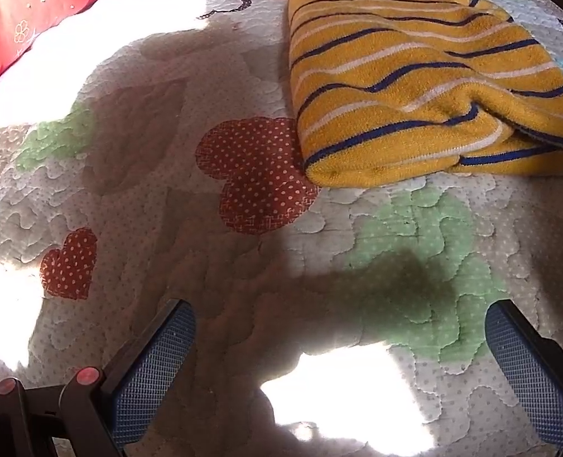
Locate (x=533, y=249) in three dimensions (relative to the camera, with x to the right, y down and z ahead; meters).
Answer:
(0.140, 0.015, 0.154)

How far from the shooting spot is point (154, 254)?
0.566 feet

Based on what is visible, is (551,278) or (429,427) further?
(551,278)

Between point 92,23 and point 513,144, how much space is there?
537mm

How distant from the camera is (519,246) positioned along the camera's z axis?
15.6 centimetres

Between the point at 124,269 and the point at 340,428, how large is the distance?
128mm

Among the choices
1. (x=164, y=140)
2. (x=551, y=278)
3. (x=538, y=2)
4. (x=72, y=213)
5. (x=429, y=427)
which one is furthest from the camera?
(x=538, y=2)

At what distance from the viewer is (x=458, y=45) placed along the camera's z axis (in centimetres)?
20.0

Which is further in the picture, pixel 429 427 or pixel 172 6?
pixel 172 6

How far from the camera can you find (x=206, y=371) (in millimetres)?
137

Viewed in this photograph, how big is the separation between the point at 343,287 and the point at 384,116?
91 millimetres

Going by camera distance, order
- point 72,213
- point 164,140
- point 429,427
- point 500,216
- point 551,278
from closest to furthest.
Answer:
point 429,427 → point 551,278 → point 500,216 → point 72,213 → point 164,140

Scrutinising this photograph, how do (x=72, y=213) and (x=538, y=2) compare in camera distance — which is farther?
(x=538, y=2)

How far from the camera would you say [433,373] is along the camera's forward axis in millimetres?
128

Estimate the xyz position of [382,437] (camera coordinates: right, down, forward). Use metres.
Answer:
(0.037, 0.087, 0.117)

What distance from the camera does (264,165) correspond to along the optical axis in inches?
7.94

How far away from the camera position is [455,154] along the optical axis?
0.16 m

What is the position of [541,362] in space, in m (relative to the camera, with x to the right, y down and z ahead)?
(0.064, 0.037, 0.064)

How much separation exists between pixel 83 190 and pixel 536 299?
279 millimetres

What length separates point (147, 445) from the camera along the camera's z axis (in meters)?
0.12

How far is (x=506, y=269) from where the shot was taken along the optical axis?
0.15m

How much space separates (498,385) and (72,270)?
0.22 metres

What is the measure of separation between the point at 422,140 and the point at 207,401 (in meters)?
0.16
